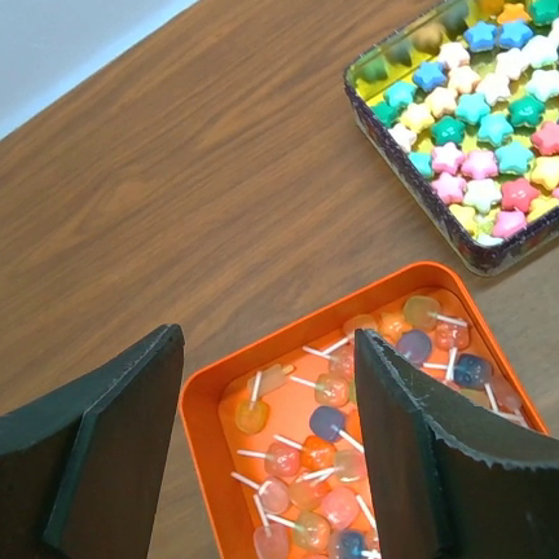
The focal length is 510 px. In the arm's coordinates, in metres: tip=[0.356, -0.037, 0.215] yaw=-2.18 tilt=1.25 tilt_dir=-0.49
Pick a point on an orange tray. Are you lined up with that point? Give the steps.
Orange tray: at (216, 387)
Spot straight below the gripper: (383, 404)
Offset right in the picture ~ -0.111 m
Offset up in the picture ~ 0.013 m
Picture right, in the arm's axes = (cos(yaw), sin(yaw)) = (cos(-2.18), sin(-2.18)) = (-0.572, -0.820)
Picture up, in the arm's axes = (-sin(yaw), cos(yaw)) = (0.820, -0.572)
Move = offset right * picture right + offset up * picture up = -0.111 * (-0.572, -0.820) + 0.013 * (0.820, -0.572) = (0.074, 0.084) m
Goal = tip + move = (0.356, -0.037) + (0.074, 0.084) = (0.430, 0.047) m
Distance to move = sqrt(0.074**2 + 0.084**2) = 0.112 m
Lined up (within 0.02 m)? 0.112 >= 0.02, so no
